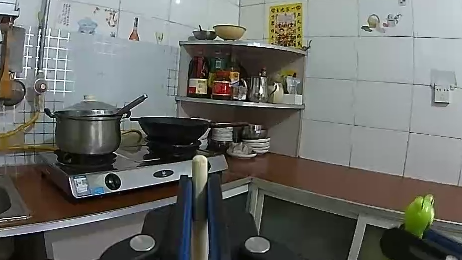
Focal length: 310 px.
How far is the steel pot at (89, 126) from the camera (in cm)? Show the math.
Actual span ≈ 18.9 cm
Edges: (95, 100), (96, 155)
Apparent span = sqrt((96 - 95)^2 + (155 - 100)^2) = 55 px
Distance = focal length * actual span / apparent span = 310 * 18.9 / 55 = 106.5 cm
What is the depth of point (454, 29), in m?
1.13
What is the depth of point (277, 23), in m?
1.91
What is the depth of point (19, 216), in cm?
69.1
